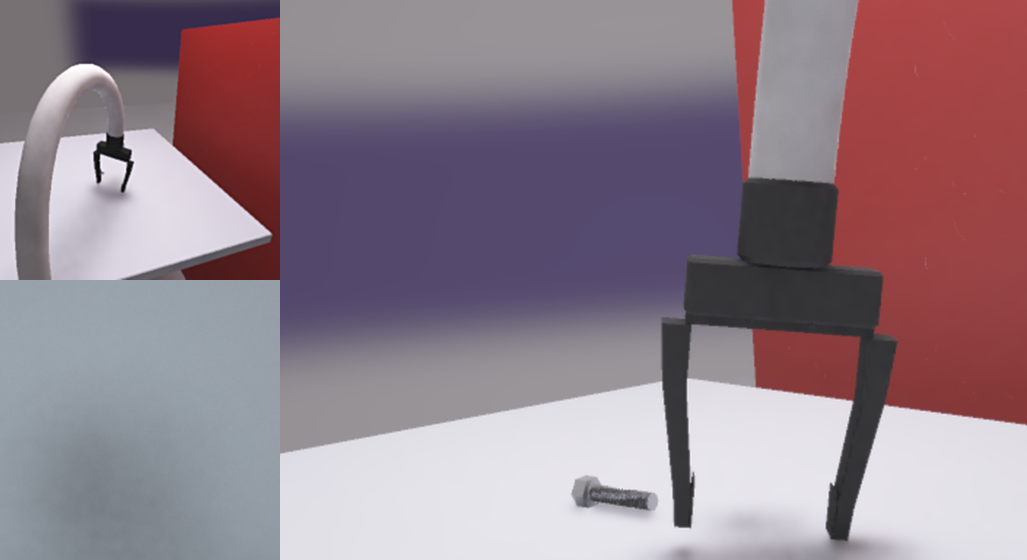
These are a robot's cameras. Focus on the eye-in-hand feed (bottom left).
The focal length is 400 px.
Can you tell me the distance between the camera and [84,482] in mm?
120

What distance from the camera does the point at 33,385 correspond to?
0.405ft

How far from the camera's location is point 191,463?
12.2cm

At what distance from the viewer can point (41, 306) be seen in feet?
0.42

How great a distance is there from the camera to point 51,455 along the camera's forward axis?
121mm
